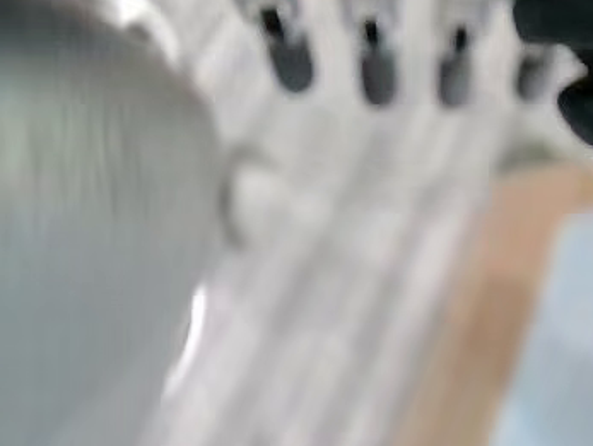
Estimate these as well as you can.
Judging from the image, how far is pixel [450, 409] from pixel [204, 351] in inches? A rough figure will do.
11 in
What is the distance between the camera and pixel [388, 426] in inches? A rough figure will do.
24 in
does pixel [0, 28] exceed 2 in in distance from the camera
yes
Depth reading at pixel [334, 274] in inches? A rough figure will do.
24 in
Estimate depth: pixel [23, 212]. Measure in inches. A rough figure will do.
4 in
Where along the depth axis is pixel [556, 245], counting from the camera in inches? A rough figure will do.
21 in
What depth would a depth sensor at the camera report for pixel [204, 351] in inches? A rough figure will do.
22 in
